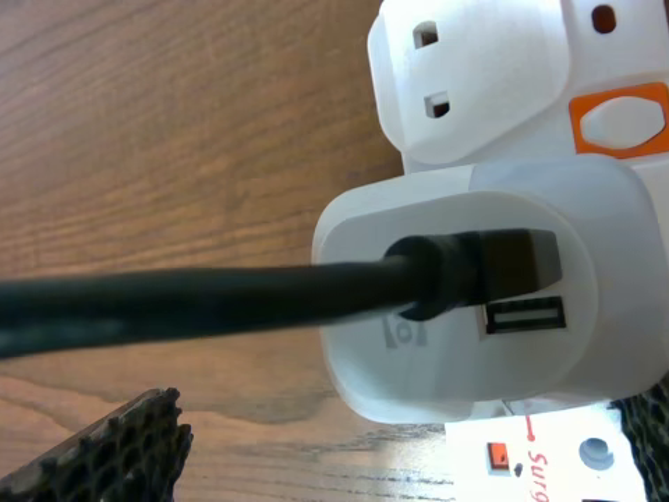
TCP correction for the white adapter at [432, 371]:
Right: 9 mm, up: 15 mm
